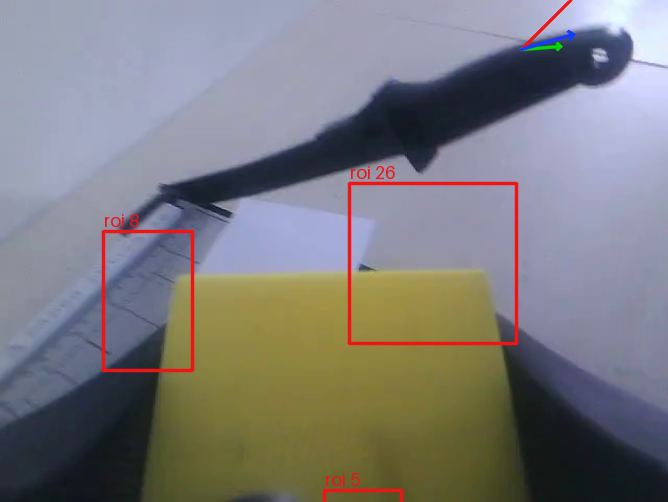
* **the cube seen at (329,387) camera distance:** 3.5 inches.
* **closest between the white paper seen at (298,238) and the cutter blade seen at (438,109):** The cutter blade.
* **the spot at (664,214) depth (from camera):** 15.0 inches.
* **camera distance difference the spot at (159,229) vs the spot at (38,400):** 3.1 inches.
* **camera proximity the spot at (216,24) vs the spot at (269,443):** The spot at (269,443).
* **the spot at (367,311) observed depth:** 3.9 inches.
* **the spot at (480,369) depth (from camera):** 3.7 inches.
